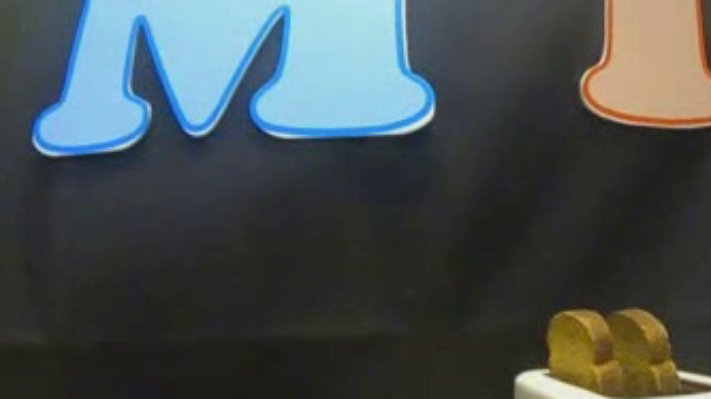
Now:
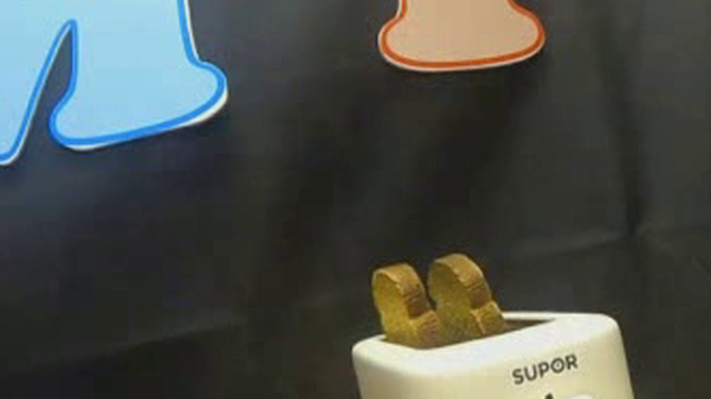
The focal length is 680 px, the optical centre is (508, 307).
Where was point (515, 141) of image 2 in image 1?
[687, 204]
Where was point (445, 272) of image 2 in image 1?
[628, 324]
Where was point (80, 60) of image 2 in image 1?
[288, 49]
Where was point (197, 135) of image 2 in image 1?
[397, 145]
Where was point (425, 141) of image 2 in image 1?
[606, 190]
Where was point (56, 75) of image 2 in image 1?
[262, 59]
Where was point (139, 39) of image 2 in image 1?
[352, 39]
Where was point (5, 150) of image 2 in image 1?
[199, 122]
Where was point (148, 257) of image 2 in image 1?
[325, 255]
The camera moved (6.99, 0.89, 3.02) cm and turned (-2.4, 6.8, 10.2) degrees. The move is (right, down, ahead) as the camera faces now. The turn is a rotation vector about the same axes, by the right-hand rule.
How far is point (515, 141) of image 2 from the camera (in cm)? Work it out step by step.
Same point in image 1: (687, 204)
Lens distortion: too large to triangulate
Depth by eye ~ 62.0 cm
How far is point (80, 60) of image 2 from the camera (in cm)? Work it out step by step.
Same point in image 1: (288, 49)
Lens distortion: too large to triangulate
Depth by eye ~ 46.8 cm
